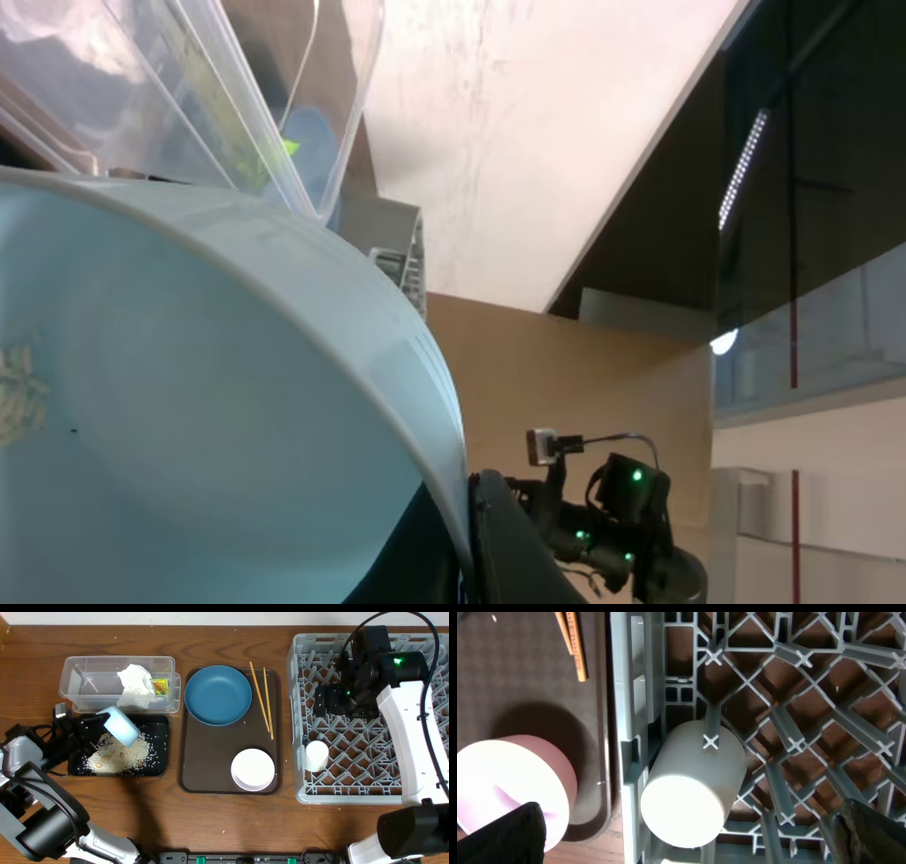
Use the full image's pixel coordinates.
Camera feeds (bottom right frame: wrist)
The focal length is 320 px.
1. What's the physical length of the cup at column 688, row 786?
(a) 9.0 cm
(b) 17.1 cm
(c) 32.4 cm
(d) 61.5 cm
a
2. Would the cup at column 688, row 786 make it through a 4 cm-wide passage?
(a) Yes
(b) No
b
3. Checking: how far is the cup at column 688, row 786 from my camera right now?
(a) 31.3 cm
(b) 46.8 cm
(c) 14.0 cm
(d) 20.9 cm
d
